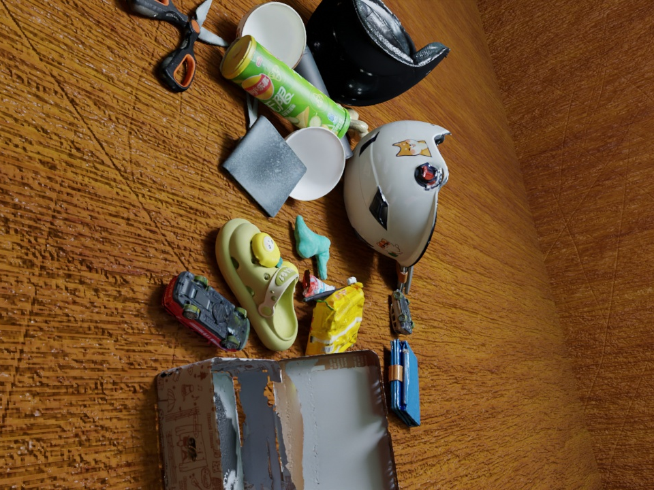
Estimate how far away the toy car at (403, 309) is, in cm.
120.3
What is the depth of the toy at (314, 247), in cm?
98.9
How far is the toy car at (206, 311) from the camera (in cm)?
71.4
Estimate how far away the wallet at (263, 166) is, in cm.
90.0
